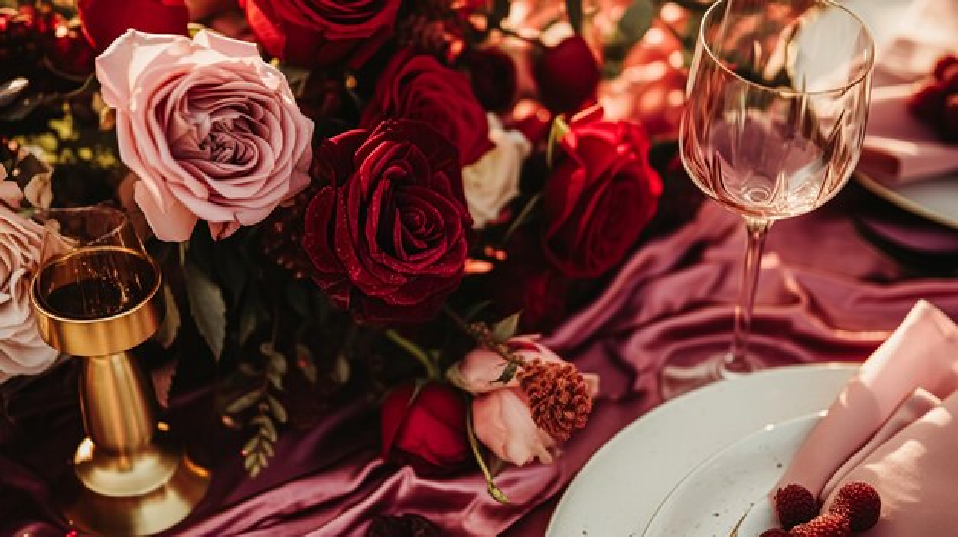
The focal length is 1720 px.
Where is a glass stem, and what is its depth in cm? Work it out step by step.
Pixel: (746, 299)
Opposite edges: (732, 375), (759, 219)
Size in pixels = sqrt((759 - 732)**2 + (375 - 219)**2) = 158 px
True size ~ 7.5 cm
Depth = focal length * true size / size in pixels = 1720 * 7.5 / 158 = 81.6 cm
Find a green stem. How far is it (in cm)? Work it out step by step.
Pixel: (481, 459)
Opposite edges: (465, 406), (499, 502)
Size in pixels = sqrt((499 - 465)**2 + (502 - 406)**2) = 102 px
True size ~ 4.4 cm
Depth = focal length * true size / size in pixels = 1720 * 4.4 / 102 = 74.2 cm
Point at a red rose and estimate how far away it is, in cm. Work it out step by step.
Pixel: (387, 222)
Opposite edges: (387, 322), (389, 121)
Size in pixels = sqrt((389 - 387)**2 + (322 - 121)**2) = 201 px
True size ~ 8.2 cm
Depth = focal length * true size / size in pixels = 1720 * 8.2 / 201 = 70.2 cm
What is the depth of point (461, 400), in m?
0.777
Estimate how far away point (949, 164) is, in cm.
90.5
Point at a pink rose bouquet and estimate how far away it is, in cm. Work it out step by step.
Pixel: (204, 130)
Opposite edges: (120, 39), (274, 207)
Size in pixels = sqrt((274 - 120)**2 + (207 - 39)**2) = 228 px
True size ~ 9.1 cm
Depth = focal length * true size / size in pixels = 1720 * 9.1 / 228 = 68.6 cm
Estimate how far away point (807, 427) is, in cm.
76.3
